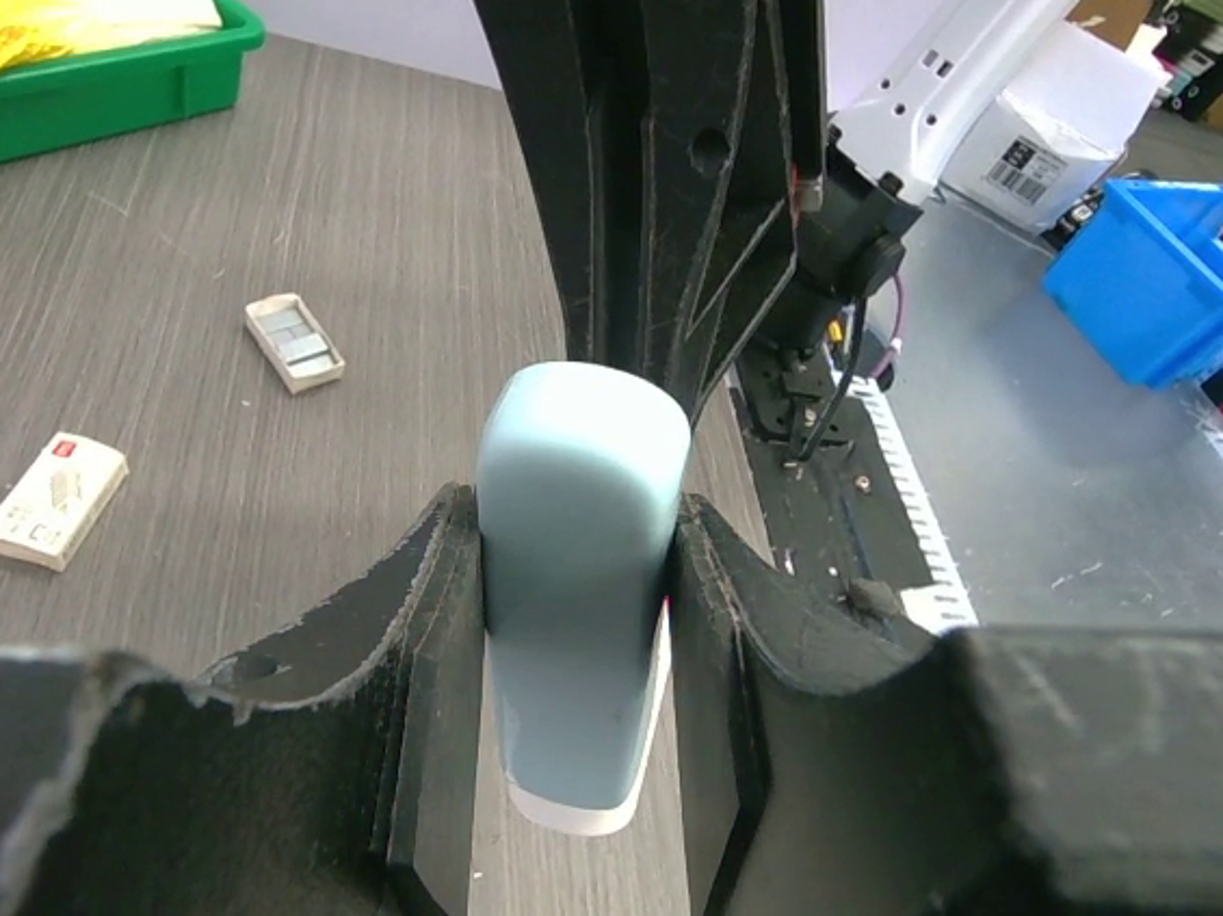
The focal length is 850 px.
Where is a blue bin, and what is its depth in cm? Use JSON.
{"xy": [1150, 282], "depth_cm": 70.3}
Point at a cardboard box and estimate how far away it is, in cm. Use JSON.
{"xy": [1068, 113], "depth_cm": 78.4}
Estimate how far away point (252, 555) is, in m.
0.382
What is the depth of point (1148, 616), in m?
0.549
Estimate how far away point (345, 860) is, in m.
0.064
